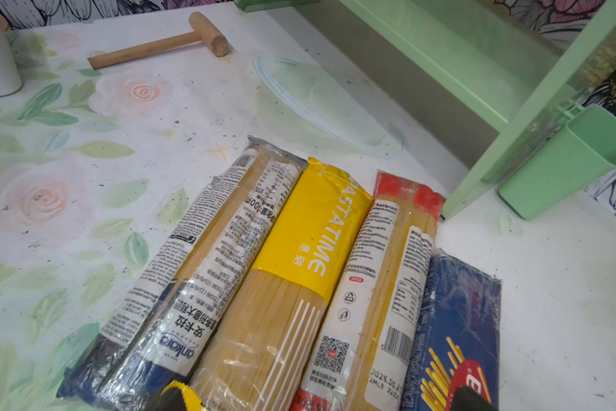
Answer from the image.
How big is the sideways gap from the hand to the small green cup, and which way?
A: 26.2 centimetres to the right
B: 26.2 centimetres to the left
A
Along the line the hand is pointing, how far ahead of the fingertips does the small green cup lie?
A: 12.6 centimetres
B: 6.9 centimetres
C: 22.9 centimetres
C
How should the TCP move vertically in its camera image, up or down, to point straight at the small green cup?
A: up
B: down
A
